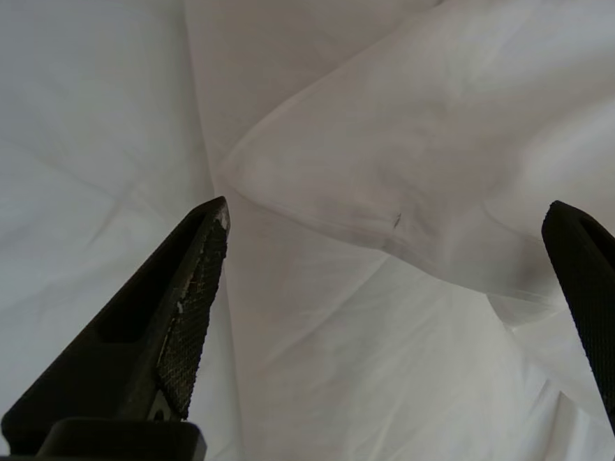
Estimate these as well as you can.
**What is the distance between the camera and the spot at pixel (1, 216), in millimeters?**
approx. 164 mm

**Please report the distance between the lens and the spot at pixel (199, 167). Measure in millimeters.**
approx. 200 mm

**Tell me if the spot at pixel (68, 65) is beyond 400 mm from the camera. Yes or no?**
no

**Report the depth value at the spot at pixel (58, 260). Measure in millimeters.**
approx. 176 mm

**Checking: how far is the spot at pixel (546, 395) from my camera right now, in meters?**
approx. 0.215 m

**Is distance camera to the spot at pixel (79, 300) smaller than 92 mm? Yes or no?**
no

